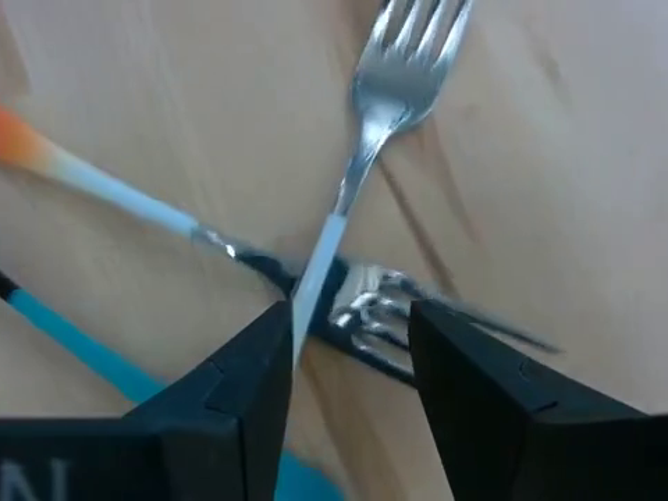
If someone pokes the left side of the teal handle at pixel (113, 369) from the camera's perspective, does it slide farther or closer with respect to the fork at pixel (402, 68)?

Closer

To bring the teal handle at pixel (113, 369) to the middle of the view, should the viewport pan left or right?

Left

Working up from the photo's lower edge, would the fork at pixel (402, 68) be met later than the teal handle at pixel (113, 369)?

Yes

